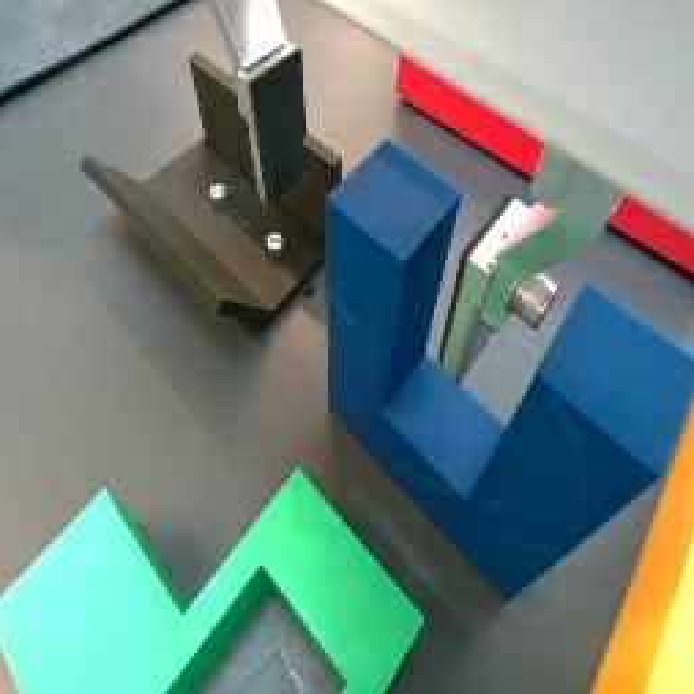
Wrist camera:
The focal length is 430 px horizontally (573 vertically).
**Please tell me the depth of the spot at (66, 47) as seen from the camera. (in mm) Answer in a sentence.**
The spot at (66, 47) has a depth from the camera of 336 mm.

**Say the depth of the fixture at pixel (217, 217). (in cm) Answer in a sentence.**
The distance between the lens and the fixture at pixel (217, 217) is 25.7 cm.

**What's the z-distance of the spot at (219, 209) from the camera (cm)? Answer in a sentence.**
Along the camera's viewing axis, the spot at (219, 209) is 26.0 cm out.

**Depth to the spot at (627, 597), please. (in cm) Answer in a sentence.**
The spot at (627, 597) appears at a camera distance of 17.5 cm.

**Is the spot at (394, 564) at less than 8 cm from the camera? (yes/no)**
no

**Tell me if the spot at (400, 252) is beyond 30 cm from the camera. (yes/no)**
no

